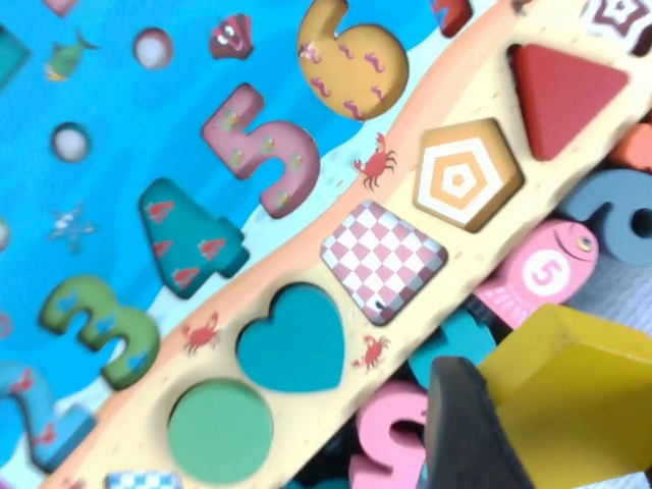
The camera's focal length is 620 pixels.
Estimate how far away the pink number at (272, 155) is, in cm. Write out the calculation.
Actual span: about 3.7 cm
Opposite edges: (225, 102), (307, 195)
Span in the image = sqrt((307 - 225)^2 + (195 - 102)^2) = 124 px
Depth = focal length * actual span / span in the image = 620 * 3.7 / 124 = 18.5 cm
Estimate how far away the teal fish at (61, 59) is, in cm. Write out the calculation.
Actual span: about 1.5 cm
Opposite edges: (47, 74), (83, 39)
Span in the image = sqrt((83 - 47)^2 + (74 - 39)^2) = 50 px
Depth = focal length * actual span / span in the image = 620 * 1.5 / 50 = 18.6 cm
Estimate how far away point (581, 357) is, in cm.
9.9
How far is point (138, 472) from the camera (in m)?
0.20
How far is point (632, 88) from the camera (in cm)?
18.9
